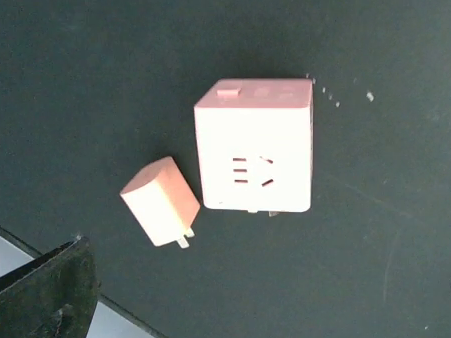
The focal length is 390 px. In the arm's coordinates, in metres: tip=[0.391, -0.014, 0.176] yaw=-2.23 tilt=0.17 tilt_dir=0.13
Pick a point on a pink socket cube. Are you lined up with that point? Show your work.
Pink socket cube: pixel (253, 146)
Spot straight below the gripper: (304, 130)
Gap right in the image ≈ -0.025 m
Gap up in the image ≈ -0.010 m
Image right, in the arm's axes = (cos(yaw), sin(yaw)) = (cos(-2.23), sin(-2.23)) = (-0.612, -0.790)
Image up, in the arm's axes = (-sin(yaw), cos(yaw)) = (0.790, -0.612)
Move = gap right × image right + gap up × image up = -0.025 × (-0.612, -0.790) + (-0.010) × (0.790, -0.612) = (0.007, 0.026) m
Target = tip + move = (0.391, -0.014) + (0.007, 0.026) = (0.398, 0.012) m
Distance to move = √(0.007² + 0.026²) = 0.027 m
Lined up (within 0.02 m)? 0.027 ≥ 0.02, so no
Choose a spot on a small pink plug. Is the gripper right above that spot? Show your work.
Small pink plug: pixel (160, 200)
Spot straight below the gripper: (304, 130)
Gap right in the image ≈ -0.087 m
Gap up in the image ≈ -0.056 m
Image right, in the arm's axes = (cos(yaw), sin(yaw)) = (cos(-2.23), sin(-2.23)) = (-0.612, -0.790)
Image up, in the arm's axes = (-sin(yaw), cos(yaw)) = (0.790, -0.612)
Move = gap right × image right + gap up × image up = -0.087 × (-0.612, -0.790) + (-0.056) × (0.790, -0.612) = (0.009, 0.103) m
Target = tip + move = (0.391, -0.014) + (0.009, 0.103) = (0.400, 0.089) m
Distance to move = √(0.009² + 0.103²) = 0.103 m
Lined up (within 0.02 m)? 0.103 ≥ 0.02, so no
